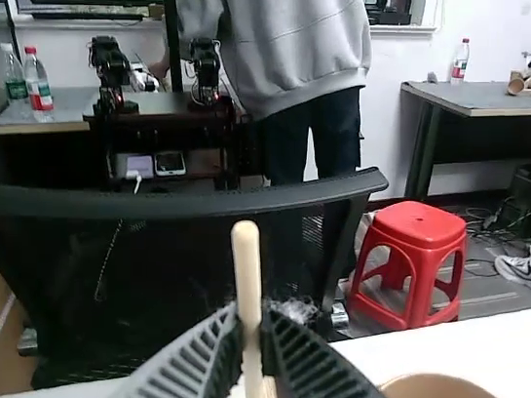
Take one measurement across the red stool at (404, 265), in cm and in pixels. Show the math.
Real size ≈ 36.3 cm
Opposite edges: (359, 255), (460, 278)
Apparent size = √((460 - 359)² + (278 - 255)²) = 104 px
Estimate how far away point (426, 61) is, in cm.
219.9
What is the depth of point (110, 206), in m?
0.520
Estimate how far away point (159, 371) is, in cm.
9.6
